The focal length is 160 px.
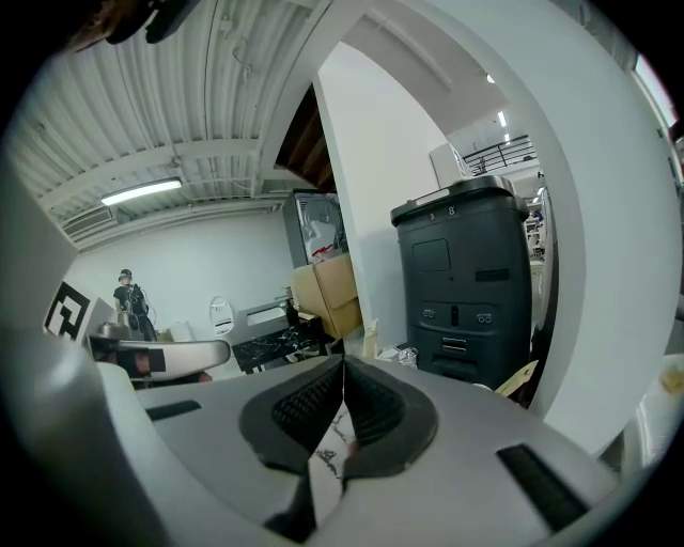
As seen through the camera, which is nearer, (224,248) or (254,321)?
(254,321)

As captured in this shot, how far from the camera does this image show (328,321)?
0.913 metres

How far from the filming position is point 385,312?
0.920 metres

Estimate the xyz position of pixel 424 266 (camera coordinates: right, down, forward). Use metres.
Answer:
(0.339, -0.033, 0.635)

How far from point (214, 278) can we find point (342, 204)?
2.883 metres

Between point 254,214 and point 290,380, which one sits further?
point 254,214

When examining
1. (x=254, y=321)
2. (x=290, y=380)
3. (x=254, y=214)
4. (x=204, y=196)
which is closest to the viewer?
(x=290, y=380)

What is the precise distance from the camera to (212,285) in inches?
95.88

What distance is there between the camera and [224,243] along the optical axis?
2606 mm

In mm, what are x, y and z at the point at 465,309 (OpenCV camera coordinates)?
(461, 133, 522)

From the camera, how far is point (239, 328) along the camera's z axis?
90.7 centimetres

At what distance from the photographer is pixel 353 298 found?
0.927 meters

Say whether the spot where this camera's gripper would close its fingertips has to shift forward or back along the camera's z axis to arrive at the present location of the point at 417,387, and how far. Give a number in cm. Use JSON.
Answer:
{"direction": "back", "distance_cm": 4.9}

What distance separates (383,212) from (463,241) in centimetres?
56.0

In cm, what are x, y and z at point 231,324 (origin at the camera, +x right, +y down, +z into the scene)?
(-199.8, 88.6, 244.9)

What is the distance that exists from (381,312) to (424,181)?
4.418ft

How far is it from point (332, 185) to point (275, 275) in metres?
2.013

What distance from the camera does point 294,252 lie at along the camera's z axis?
184.8 centimetres

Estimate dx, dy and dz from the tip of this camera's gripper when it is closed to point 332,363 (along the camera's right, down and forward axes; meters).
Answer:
(0.000, 0.005, -0.010)

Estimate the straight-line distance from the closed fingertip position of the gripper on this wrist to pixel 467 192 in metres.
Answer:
0.601

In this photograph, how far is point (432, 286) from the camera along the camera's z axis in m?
0.624

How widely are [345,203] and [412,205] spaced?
398 millimetres

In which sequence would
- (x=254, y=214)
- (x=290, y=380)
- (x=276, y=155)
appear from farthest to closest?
(x=254, y=214) > (x=276, y=155) > (x=290, y=380)

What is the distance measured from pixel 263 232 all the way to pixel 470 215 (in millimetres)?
3387

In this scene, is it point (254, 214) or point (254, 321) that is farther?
point (254, 214)

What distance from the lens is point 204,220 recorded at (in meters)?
2.384

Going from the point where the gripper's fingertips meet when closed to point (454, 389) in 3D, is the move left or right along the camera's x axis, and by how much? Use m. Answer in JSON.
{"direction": "right", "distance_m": 0.051}
